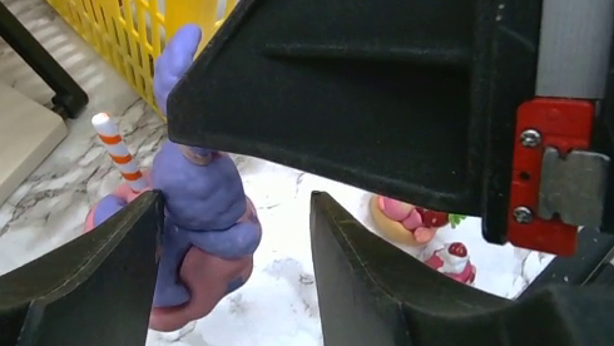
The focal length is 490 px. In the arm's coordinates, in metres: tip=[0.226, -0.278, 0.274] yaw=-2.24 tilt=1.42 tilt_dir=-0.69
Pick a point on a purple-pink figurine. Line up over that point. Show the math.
Purple-pink figurine: pixel (212, 230)
Spot straight below the gripper: (235, 204)
Gap right in the picture ≈ -0.006 m
Gap up in the picture ≈ -0.004 m
Picture right, in the arm's axes = (cos(yaw), sin(yaw)) = (cos(-2.24), sin(-2.24)) = (-0.620, -0.784)
Picture up, in the arm's axes = (-sin(yaw), cos(yaw)) = (0.784, -0.620)
Move = gap right × picture right + gap up × picture up = -0.006 × (-0.620, -0.784) + (-0.004) × (0.784, -0.620) = (0.001, 0.007) m
Target = tip + move = (0.226, -0.278) + (0.001, 0.007) = (0.227, -0.271) m
Distance to move = √(0.001² + 0.007²) = 0.007 m
Lined up already (within 0.02 m)? 0.007 < 0.02, so yes
